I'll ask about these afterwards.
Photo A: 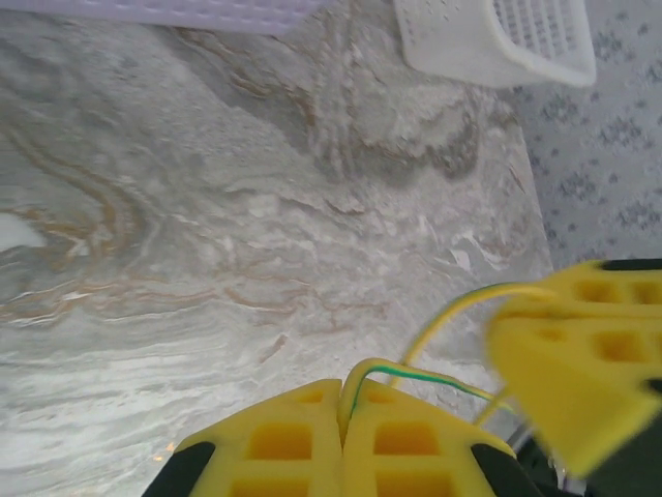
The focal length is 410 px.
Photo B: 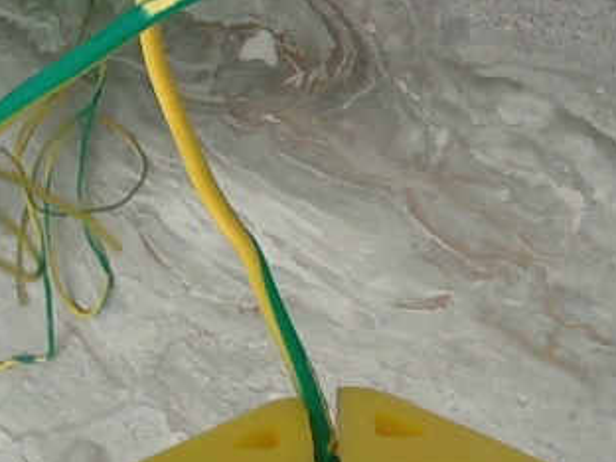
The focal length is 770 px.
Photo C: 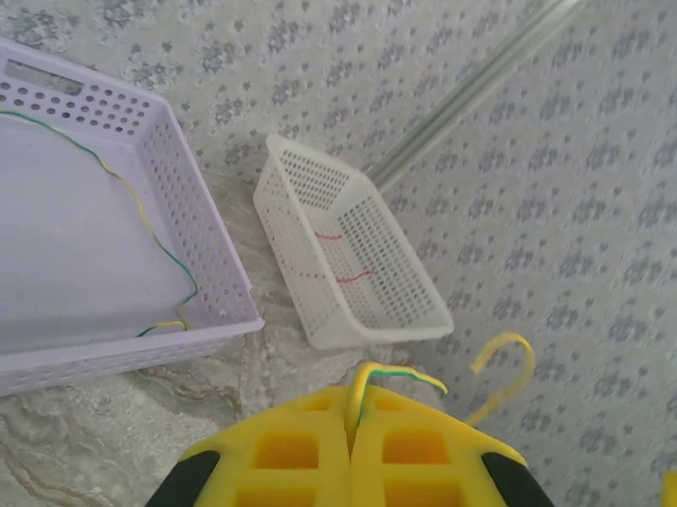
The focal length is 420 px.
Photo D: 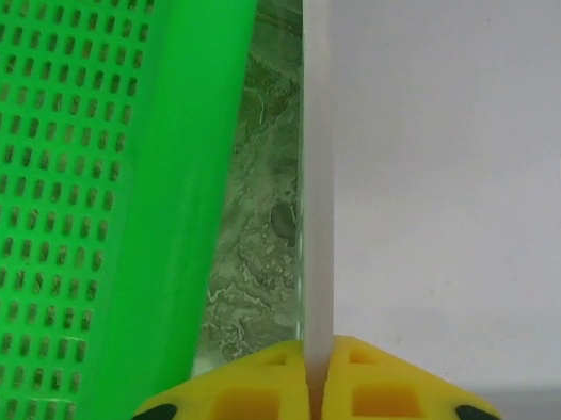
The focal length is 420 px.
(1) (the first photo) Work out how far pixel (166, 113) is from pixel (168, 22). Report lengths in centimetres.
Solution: 5.3 cm
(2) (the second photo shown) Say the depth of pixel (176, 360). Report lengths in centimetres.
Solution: 36.7 cm
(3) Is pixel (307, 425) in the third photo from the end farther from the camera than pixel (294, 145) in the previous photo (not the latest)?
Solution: no
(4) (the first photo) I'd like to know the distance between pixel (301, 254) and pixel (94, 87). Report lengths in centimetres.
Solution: 15.2 cm
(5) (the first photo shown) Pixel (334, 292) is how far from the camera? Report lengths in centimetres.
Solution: 29.6 cm
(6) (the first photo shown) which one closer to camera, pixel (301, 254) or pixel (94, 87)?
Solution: pixel (94, 87)
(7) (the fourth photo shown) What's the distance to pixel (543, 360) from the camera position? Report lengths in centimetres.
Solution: 16.8 cm
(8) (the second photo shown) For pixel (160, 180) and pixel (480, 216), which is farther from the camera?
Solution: pixel (160, 180)
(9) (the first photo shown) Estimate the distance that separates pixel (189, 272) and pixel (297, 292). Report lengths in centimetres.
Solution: 7.5 cm
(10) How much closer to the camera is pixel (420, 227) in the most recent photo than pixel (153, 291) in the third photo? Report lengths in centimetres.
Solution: 27.0 cm
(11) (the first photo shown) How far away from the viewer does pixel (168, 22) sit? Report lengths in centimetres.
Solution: 23.1 cm
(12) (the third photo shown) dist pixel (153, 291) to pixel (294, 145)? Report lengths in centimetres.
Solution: 32.9 cm
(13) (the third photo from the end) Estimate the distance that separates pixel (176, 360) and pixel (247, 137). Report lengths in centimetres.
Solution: 10.9 cm
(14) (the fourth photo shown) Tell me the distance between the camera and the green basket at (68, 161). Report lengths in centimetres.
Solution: 17.0 cm
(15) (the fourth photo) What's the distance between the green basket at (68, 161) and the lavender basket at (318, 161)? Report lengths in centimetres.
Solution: 12.9 cm
